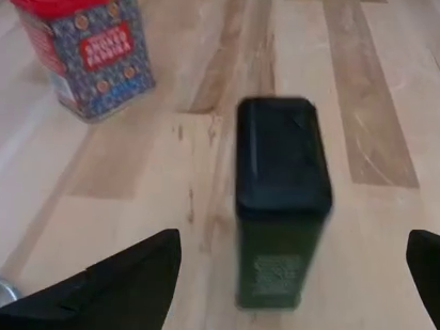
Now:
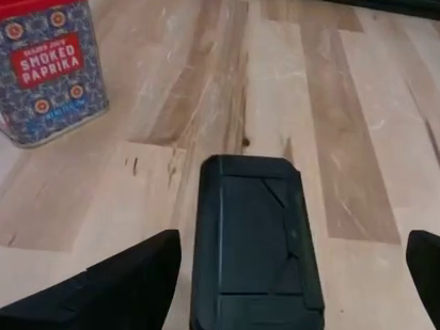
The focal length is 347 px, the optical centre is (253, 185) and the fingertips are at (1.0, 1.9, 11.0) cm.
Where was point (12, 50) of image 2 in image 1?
[80, 39]
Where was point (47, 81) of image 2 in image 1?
[106, 64]
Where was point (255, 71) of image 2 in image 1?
[282, 46]
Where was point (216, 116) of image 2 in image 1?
[248, 88]
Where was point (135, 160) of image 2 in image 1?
[180, 127]
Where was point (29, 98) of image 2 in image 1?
[93, 79]
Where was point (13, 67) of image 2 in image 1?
[81, 53]
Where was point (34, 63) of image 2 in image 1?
[96, 49]
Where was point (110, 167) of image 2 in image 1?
[160, 133]
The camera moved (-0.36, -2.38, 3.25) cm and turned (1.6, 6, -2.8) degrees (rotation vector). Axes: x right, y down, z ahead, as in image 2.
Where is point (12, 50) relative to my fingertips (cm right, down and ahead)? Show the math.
Match in image 1: (80, 39)
Lens distortion: small
Without the rotation = (80, 39) rotated by (-1.6, -6, 2.8) degrees = (42, 32)
Parallax in x = 42 - 12 = 30 px
Pixels from centre = 42 - 253 = -211 px
Depth = (focal length * move right - pixels from centre * move ahead) / parallax = (347 * (-0.36) - (-211) * 3.25) / 30 = (-124.92 - (-685.75)) / 30 = 560.83 / 30 = 18.7 cm
Right of the camera: about -13.2 cm
Down from the camera: about -7.4 cm
From the fingertips = (right, down, depth) - fingertips = (-13.2, -7.4, 18.7) - (1.0, 1.9, 11.0) = (-14.2, -9.3, 7.7) cm
Between the fingers? no
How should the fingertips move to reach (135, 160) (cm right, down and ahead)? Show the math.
Match in image 1: (180, 127)
Lens distortion: small
Without the rotation = (180, 127) rotated by (-1.6, -6, 2.8) degrees = (144, 131)
Parallax in y = 131 - 160 = -29 px
Pixels from centre = 131 - 185 = -54 px
Depth = (focal length * move down - pixels from centre * move ahead) / parallax = (347 * (-2.38) - (-54) * 3.25) / (-29) = (-825.86 - (-175.5)) / (-29) = -650.36 / (-29) = 22.4 cm
Right of the camera = (x - centre x) * depth / focal length = (135 - 253) * 22.4 / 347 = -7.6 cm
Down from the camera = (y - centre y) * depth / focal length = (160 - 185) * 22.4 / 347 = -1.6 cm
From the fingertips = (right, down, depth) - fingertips = (-7.6, -1.6, 22.4) - (1.0, 1.9, 11.0) = (-8.6, -3.5, 11.4) cm
Between the fingers? no
